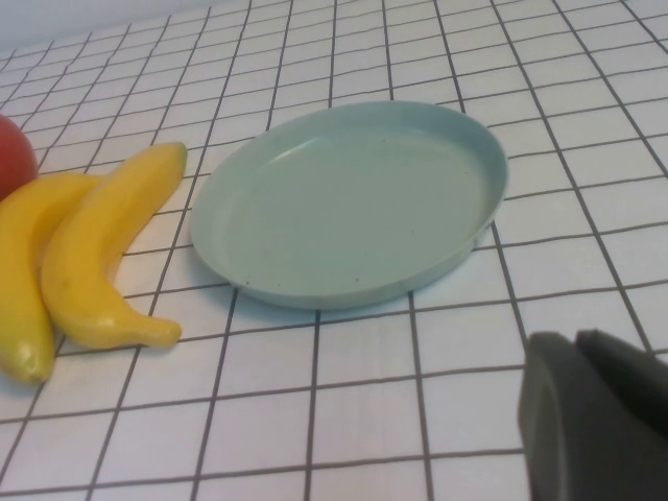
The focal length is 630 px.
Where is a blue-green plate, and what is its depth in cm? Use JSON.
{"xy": [349, 206], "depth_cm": 40.6}
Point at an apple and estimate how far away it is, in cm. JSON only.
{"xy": [17, 156], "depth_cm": 44.8}
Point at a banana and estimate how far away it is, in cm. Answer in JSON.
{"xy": [89, 310], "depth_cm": 33.8}
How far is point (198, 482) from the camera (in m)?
0.281
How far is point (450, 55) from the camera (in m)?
0.544
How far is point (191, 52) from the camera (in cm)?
67.5
